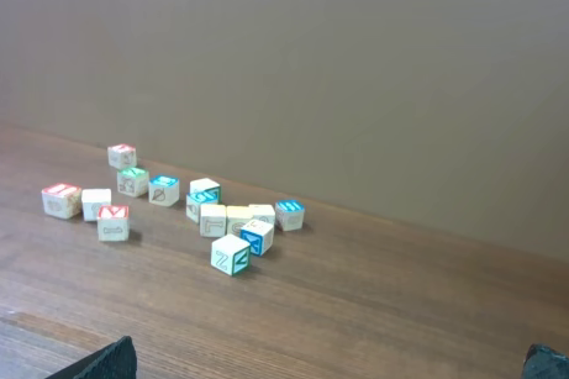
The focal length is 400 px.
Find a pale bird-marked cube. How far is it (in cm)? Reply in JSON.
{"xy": [230, 252], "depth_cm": 42.1}
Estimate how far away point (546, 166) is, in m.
0.564
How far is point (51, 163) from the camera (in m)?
0.603
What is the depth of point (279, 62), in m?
0.583
